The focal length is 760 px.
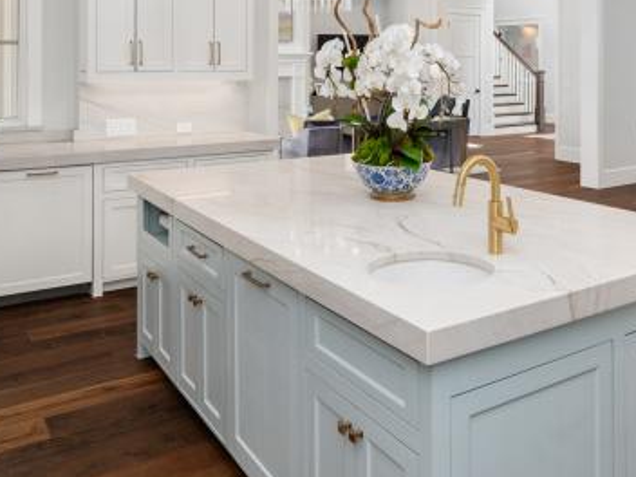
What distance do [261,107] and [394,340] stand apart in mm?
4132

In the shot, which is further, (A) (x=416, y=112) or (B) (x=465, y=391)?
(A) (x=416, y=112)

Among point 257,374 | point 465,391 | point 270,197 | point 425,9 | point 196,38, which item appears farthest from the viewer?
point 425,9

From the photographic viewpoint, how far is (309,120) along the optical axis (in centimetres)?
583

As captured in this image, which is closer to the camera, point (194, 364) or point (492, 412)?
point (492, 412)

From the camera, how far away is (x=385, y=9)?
1324 centimetres

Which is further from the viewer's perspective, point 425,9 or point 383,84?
point 425,9

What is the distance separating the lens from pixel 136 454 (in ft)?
9.45

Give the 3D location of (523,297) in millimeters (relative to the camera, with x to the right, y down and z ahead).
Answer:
(427, 121, 1562)

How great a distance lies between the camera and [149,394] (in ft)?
11.0

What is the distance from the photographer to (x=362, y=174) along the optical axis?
272cm

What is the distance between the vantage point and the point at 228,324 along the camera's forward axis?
248cm

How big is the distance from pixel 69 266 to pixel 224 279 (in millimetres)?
2429

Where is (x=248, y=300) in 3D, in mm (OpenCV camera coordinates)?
(-197, 177, 2307)

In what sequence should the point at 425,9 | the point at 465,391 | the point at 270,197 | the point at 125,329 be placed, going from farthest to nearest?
the point at 425,9, the point at 125,329, the point at 270,197, the point at 465,391

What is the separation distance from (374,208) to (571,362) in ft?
3.50

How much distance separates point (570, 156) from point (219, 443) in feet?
26.9

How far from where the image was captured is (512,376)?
1579mm

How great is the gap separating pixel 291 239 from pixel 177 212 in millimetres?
832

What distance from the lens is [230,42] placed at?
5100 millimetres

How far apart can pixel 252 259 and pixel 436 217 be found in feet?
2.06

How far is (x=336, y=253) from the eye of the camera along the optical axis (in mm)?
1974

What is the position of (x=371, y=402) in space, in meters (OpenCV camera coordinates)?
(0.12, 0.35, 1.67)
